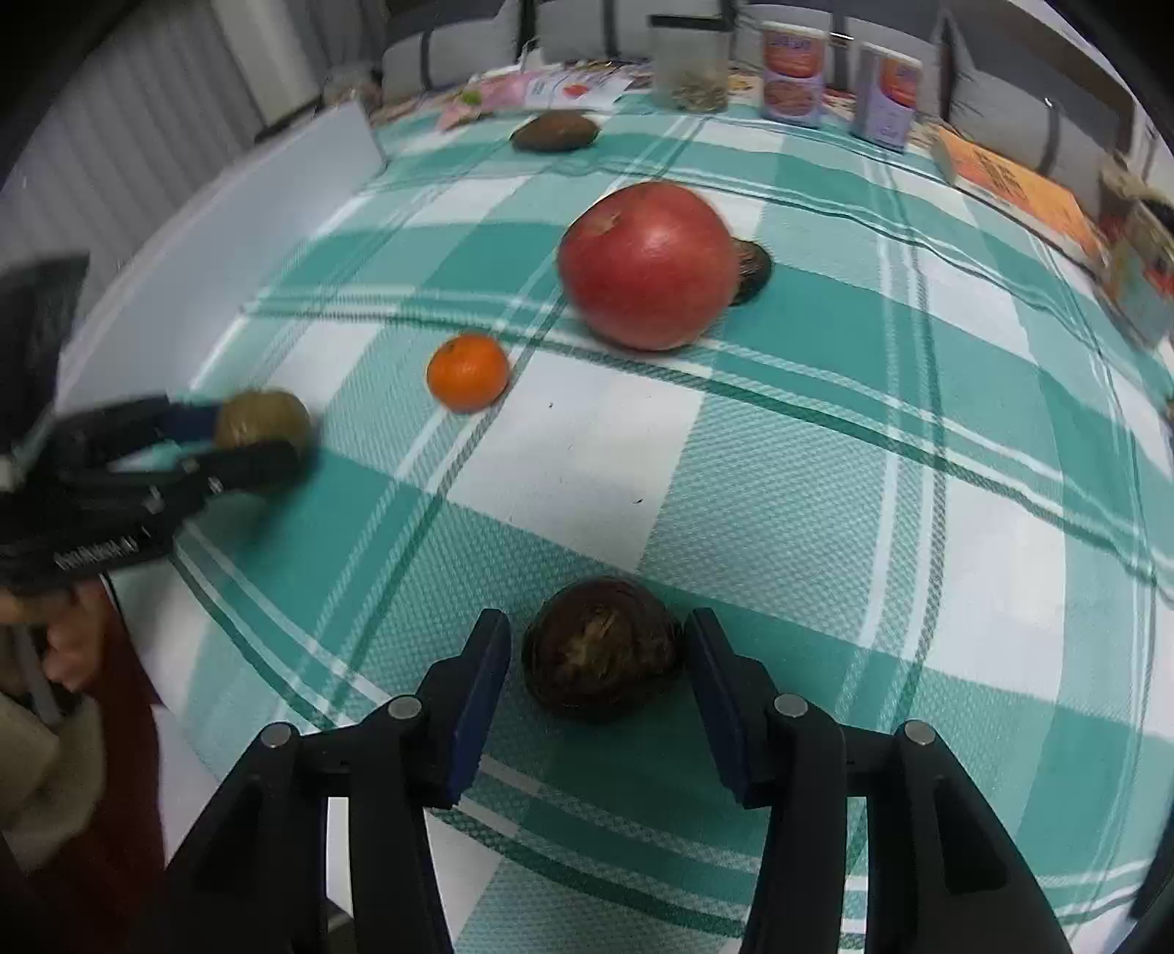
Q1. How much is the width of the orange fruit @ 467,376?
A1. 3.1 centimetres.

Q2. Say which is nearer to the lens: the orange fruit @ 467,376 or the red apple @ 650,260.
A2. The red apple.

